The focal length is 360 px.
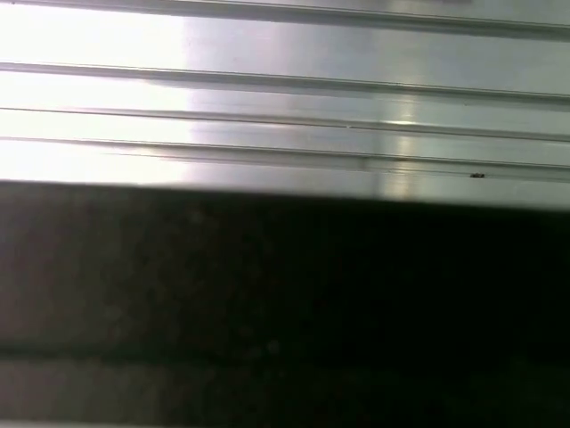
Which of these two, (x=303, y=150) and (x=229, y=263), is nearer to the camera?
(x=229, y=263)

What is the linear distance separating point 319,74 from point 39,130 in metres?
0.156

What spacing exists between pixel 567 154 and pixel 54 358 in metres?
0.295

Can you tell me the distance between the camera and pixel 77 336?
0.170m

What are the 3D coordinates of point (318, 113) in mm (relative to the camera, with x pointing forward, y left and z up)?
(197, -20, 58)

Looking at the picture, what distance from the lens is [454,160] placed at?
0.656 feet

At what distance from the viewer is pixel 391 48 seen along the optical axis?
19.6 centimetres

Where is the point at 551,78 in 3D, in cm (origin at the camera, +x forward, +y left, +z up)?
(20.0, -15.3, 8.0)

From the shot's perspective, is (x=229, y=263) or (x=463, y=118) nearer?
(x=229, y=263)

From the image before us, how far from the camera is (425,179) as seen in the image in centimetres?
19.5

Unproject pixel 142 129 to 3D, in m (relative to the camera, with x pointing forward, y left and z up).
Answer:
(0.193, 0.077, 0.048)

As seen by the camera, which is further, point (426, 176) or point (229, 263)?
point (426, 176)

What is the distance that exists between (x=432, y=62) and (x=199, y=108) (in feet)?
0.434

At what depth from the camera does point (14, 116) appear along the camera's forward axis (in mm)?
190

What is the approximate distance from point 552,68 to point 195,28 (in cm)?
20.3

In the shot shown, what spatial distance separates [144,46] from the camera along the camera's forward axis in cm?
19.1

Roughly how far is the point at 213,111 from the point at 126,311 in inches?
4.39

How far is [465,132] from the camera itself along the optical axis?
200 mm

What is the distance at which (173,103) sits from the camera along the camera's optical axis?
0.193 meters

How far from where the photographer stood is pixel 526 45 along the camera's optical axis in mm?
198

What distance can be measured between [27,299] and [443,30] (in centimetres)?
25.8
